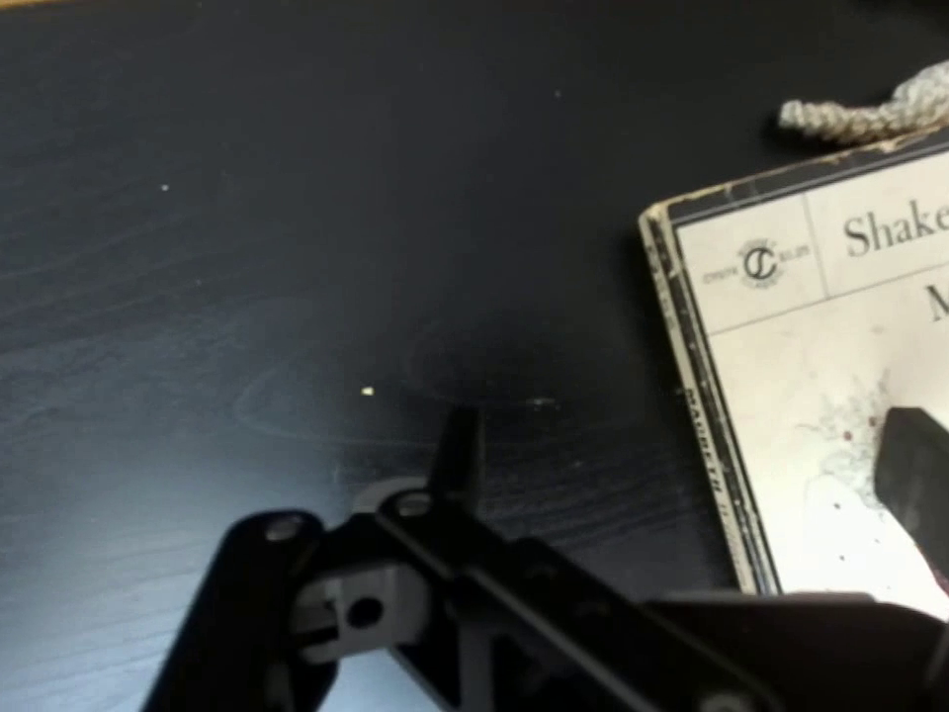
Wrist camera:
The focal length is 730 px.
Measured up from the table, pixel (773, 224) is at 0.8 inches.
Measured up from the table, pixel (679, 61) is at 0.0 inches.
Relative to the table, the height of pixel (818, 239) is 0.9 inches.
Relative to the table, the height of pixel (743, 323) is 0.8 inches.
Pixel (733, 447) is 0.6 inches above the table.
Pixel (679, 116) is 0.0 inches above the table.
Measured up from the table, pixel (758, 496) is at 0.6 inches.
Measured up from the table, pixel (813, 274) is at 0.8 inches.
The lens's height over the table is 6.9 inches.
